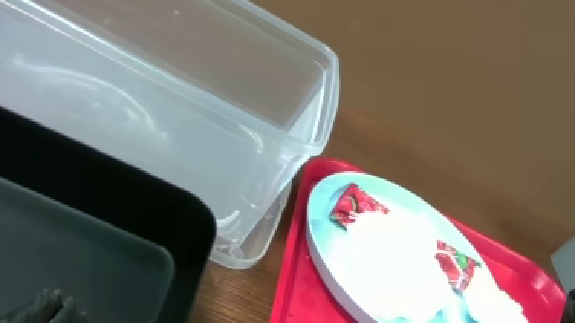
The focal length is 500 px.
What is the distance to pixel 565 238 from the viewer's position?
0.638 m

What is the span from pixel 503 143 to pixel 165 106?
0.497 metres

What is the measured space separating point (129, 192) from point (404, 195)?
26.4cm

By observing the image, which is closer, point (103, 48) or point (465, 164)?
point (103, 48)

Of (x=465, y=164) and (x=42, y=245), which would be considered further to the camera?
(x=465, y=164)

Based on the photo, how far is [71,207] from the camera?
0.305 metres

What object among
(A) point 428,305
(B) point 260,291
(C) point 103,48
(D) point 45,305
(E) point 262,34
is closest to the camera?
(D) point 45,305

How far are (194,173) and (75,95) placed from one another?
8.6cm

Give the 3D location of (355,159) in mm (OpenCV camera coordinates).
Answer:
(73, -2, 523)

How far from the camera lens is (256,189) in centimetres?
31.4

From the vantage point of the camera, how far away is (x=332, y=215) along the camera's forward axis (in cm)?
39.0

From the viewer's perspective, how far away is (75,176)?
0.969 feet

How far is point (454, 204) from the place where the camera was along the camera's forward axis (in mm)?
558

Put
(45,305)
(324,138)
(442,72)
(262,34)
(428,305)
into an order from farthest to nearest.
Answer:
(442,72)
(262,34)
(428,305)
(324,138)
(45,305)

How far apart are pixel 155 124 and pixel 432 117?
0.420 m

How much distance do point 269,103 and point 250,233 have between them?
155 millimetres

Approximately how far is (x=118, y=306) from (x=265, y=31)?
25.2 centimetres

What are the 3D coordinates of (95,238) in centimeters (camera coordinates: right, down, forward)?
(-11.0, 4.4, 29.7)

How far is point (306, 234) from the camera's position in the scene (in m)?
0.365

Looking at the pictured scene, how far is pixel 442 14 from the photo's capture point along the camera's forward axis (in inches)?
21.95

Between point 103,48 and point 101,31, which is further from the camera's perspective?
point 101,31

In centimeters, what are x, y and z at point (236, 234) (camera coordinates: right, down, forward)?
(-3.3, 4.9, 33.6)

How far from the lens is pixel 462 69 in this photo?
58.8 centimetres
